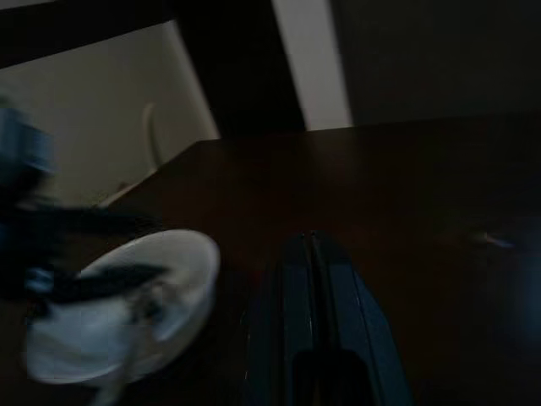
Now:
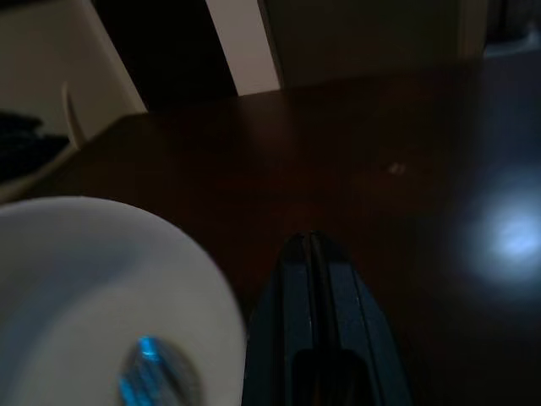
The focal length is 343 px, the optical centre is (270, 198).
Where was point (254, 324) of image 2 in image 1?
on the gripper
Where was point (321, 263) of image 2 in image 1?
on the gripper
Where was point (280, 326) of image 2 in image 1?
on the gripper
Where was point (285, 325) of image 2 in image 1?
on the gripper
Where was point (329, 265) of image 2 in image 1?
on the gripper
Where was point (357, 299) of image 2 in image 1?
on the gripper
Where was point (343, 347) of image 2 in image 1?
on the gripper
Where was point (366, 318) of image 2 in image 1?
on the gripper
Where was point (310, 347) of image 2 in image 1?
on the gripper
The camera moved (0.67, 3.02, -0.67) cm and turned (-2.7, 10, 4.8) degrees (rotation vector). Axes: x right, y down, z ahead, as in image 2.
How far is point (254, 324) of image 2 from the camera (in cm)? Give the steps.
Match in image 1: it moves with the camera, so can't triangulate
Depth by eye: about 7.2 cm
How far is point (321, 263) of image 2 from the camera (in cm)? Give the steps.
Match in image 1: it moves with the camera, so can't triangulate
Depth by eye: about 8.4 cm
